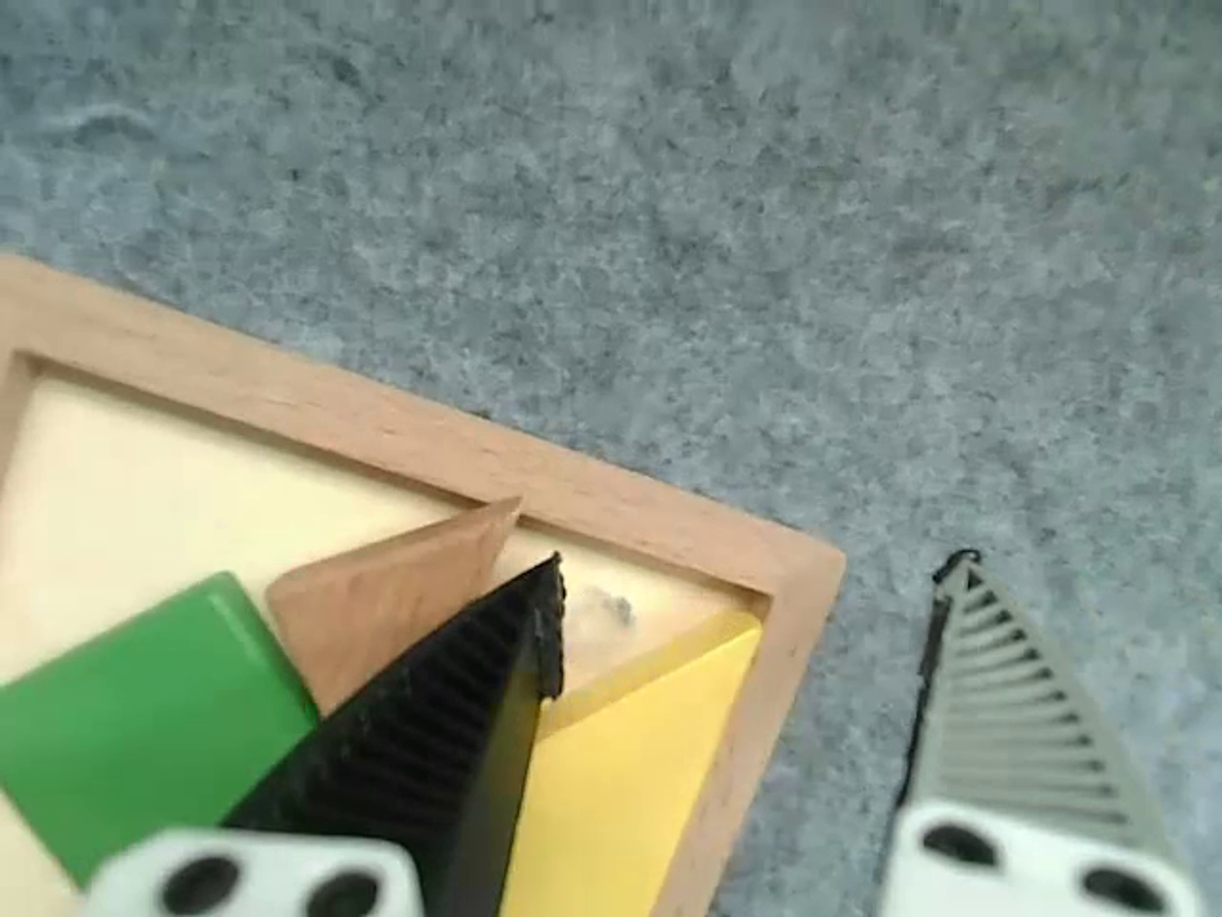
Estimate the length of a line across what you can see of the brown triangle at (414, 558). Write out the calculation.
Actual span ≈ 3.1 cm
Opposite edges: (289, 656), (483, 506)
Apparent span = √((483 − 289)² + (656 − 506)²) = 245 px
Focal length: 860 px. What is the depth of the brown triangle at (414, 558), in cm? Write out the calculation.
Distance from the camera = focal length × actual span / apparent span = 860 × 3.1 / 245 = 10.9 cm
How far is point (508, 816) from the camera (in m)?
0.102
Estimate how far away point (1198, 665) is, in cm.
15.8
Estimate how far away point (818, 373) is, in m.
0.132
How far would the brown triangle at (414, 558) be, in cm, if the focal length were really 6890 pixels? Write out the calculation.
Distance from the camera = focal length × actual span / apparent span = 6890 × 3.1 / 245 = 87.2 cm
